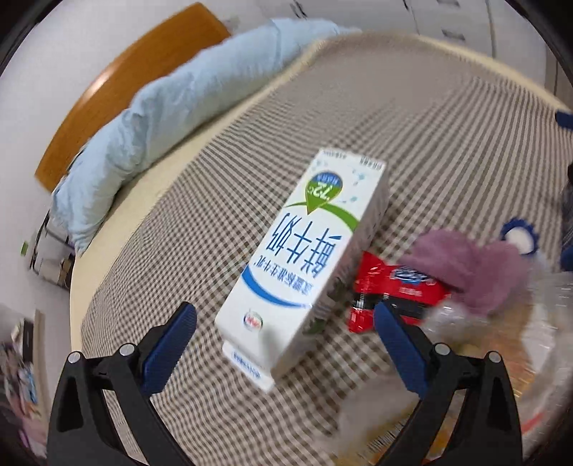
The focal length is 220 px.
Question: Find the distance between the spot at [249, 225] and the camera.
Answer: approximately 12.3 in

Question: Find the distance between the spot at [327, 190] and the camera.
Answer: approximately 7.5 in

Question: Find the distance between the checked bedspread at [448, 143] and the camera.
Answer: approximately 9.1 in

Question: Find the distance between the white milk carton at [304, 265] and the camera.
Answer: approximately 6.7 in

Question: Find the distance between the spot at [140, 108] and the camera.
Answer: approximately 17.6 in

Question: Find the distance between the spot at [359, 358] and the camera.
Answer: approximately 7.2 in

